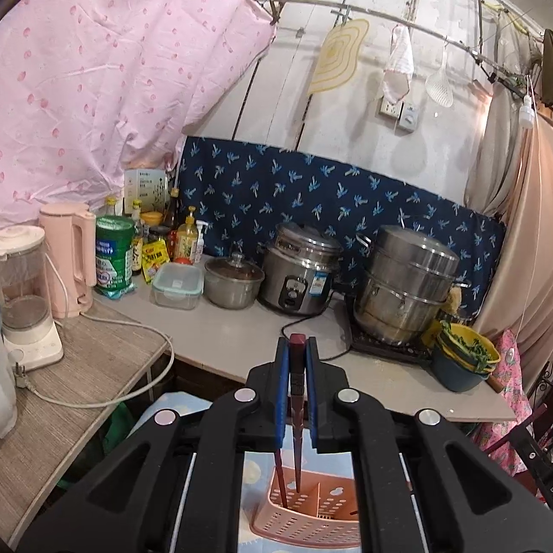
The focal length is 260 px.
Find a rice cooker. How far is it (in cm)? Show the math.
Location: (301, 272)
Endpoints: (263, 260), (333, 281)
Span in pixels = √((333 − 263)² + (281 − 260)²) = 73 px
Physical span ≈ 23.0 cm
Distance from the camera = focal length × physical span / span in pixels = 260 × 23.0 / 73 = 81.9 cm
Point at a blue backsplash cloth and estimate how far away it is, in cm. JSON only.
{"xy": [339, 192], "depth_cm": 94.9}
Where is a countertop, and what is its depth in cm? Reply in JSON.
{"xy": [229, 336], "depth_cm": 64.1}
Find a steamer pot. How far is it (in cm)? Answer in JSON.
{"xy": [407, 289], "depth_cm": 66.5}
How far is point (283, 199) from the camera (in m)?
0.987
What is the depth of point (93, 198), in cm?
57.8
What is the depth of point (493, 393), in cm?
65.5
